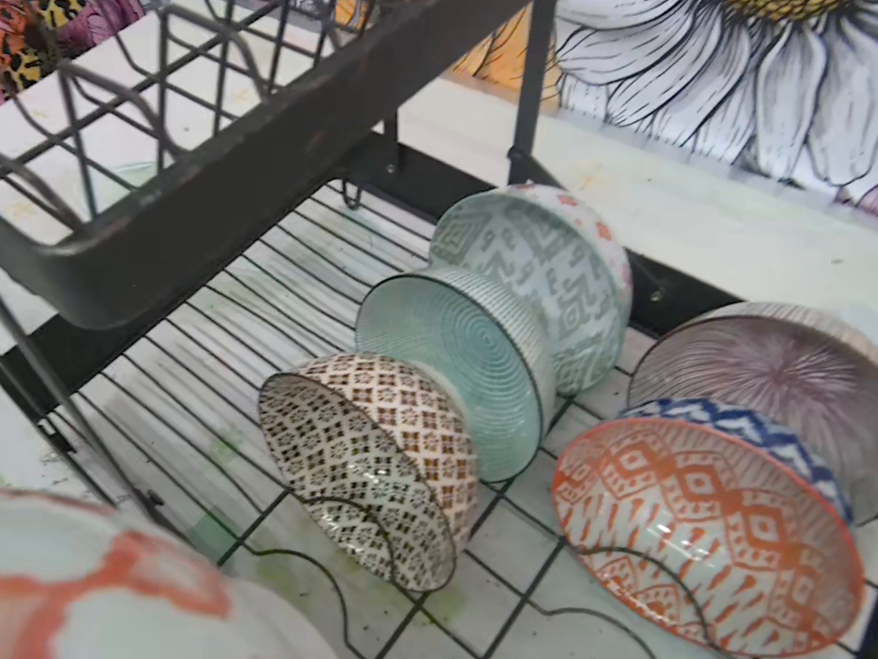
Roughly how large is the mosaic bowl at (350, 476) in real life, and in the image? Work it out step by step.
True size ~ 11.3 cm
Opposite edges: (337, 355), (423, 590)
Apparent size = sqrt((423 - 337)**2 + (590 - 355)**2) = 250 px
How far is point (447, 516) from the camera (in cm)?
23.8
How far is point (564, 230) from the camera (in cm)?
29.2
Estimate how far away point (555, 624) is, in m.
0.306
